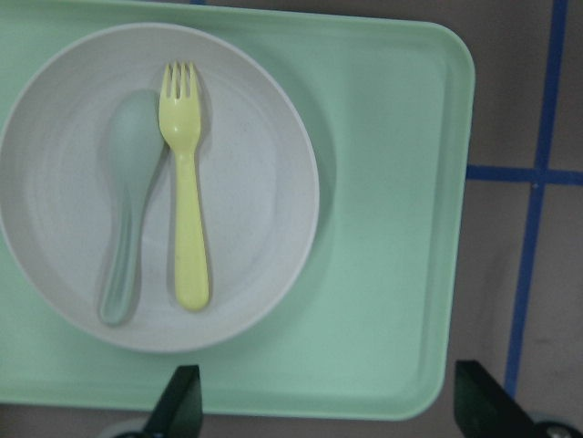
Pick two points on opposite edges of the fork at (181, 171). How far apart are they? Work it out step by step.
True size ≈ 15.9 cm
Opposite edges: (177, 62), (188, 309)
Size in pixels = √((188 - 177)² + (309 - 62)²) = 247 px
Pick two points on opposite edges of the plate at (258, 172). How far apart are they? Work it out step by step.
True size ≈ 20.2 cm
Opposite edges: (159, 24), (159, 351)
Size in pixels = 351 - 24 = 327 px
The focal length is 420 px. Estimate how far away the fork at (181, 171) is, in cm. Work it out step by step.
Depth = focal length · true size / size in pixels = 420 · 15.9 / 247 = 27.0 cm
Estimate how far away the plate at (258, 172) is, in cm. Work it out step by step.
Depth = focal length · true size / size in pixels = 420 · 20.2 / 327 = 25.9 cm
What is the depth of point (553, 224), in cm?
29.0
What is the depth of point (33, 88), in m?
0.242
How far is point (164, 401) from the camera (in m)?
0.120
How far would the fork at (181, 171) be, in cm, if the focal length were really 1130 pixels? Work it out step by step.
Depth = focal length · true size / size in pixels = 1130 · 15.9 / 247 = 72.7 cm
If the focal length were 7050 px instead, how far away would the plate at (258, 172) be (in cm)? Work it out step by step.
Depth = focal length · true size / size in pixels = 7050 · 20.2 / 327 = 435.5 cm
